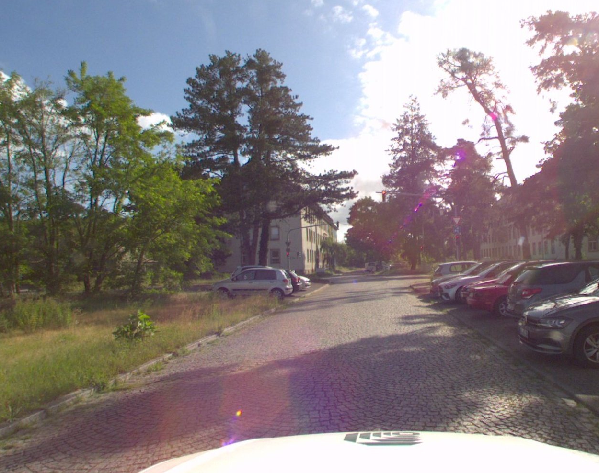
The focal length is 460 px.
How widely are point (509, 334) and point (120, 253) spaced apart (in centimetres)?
1704

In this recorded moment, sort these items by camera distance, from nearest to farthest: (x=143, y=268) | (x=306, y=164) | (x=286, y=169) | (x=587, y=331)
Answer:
(x=587, y=331), (x=143, y=268), (x=286, y=169), (x=306, y=164)

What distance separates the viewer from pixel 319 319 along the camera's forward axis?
12904mm

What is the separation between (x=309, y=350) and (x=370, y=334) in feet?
6.41

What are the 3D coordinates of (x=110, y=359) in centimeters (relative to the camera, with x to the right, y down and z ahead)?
(-294, 197, 801)

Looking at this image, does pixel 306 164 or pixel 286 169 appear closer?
pixel 286 169

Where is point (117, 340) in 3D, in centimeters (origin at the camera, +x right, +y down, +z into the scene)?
(-323, 189, 913)

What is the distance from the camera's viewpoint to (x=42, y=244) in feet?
75.9

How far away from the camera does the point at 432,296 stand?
19.9 metres

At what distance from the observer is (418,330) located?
10.1 m

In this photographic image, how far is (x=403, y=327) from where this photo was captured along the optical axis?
34.9 feet

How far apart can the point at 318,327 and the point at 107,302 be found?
11.2 m

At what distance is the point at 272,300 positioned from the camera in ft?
62.7

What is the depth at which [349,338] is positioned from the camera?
933 centimetres

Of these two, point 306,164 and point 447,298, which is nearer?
point 447,298

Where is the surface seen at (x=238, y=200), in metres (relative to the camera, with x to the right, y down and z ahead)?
(-4.64, -2.87, 39.71)

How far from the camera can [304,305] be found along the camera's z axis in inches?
731

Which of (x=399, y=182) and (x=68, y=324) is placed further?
(x=399, y=182)

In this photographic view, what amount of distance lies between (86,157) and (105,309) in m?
8.44

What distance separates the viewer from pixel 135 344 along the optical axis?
9.06 meters

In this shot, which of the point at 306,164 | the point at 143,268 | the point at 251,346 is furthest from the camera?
the point at 306,164

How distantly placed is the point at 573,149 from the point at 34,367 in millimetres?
23759

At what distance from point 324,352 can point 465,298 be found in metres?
8.48
